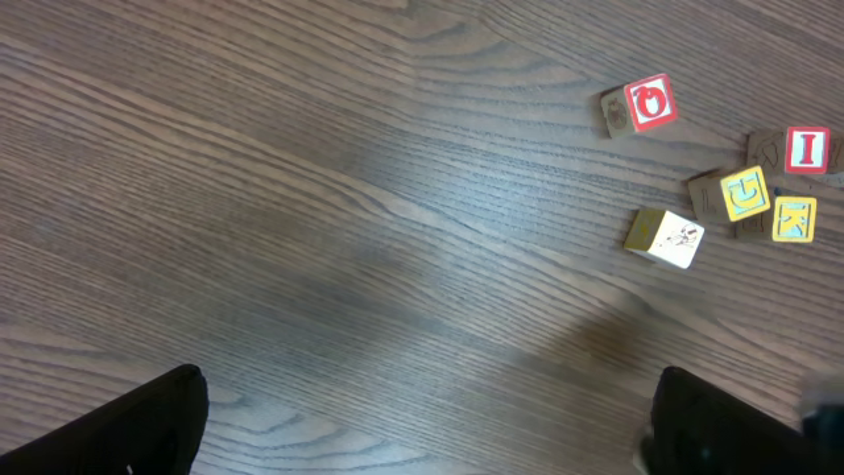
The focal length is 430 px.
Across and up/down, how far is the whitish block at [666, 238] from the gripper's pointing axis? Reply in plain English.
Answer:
Aligning the claw with the whitish block at [666, 238] in gripper coordinates takes 0.156 m right and 0.047 m down.
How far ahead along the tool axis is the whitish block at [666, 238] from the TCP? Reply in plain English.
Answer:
The along-axis distance from the fingertips to the whitish block at [666, 238] works out to 0.174 m.
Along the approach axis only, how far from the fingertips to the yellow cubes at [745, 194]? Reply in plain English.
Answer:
The forward offset of the yellow cubes at [745, 194] from the gripper's fingertips along the gripper's pointing direction is 0.190 m.
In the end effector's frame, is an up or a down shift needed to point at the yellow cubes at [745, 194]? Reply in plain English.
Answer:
In gripper coordinates, pointing straight at the yellow cubes at [745, 194] requires the gripper to move down.
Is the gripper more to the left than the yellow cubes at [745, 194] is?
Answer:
Yes.
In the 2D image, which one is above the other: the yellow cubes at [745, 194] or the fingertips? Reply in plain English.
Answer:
In the 2D image, the yellow cubes at [745, 194] is above the fingertips.
